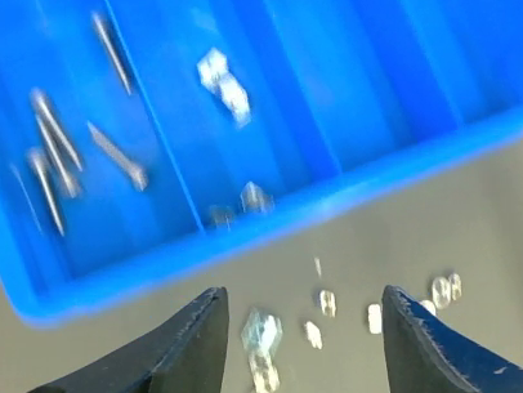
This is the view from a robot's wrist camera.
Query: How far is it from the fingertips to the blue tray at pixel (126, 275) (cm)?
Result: 11.5
